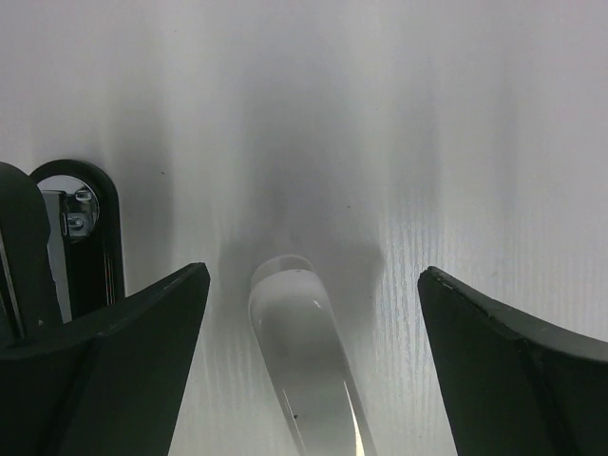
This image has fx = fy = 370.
How far away from the viewer does the point at (155, 247) sit?
6.5 inches
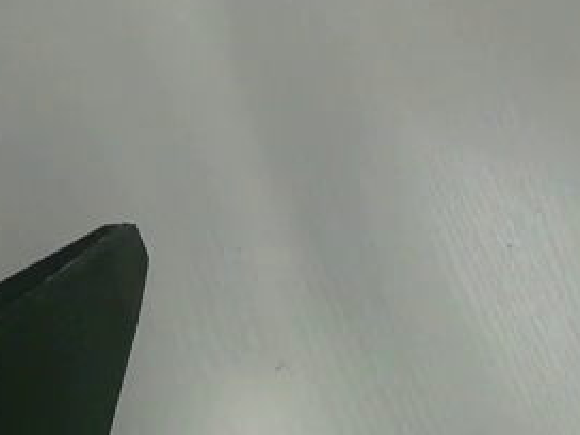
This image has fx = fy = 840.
How far away from the viewer does the point at (30, 237) sit?
12.1 inches
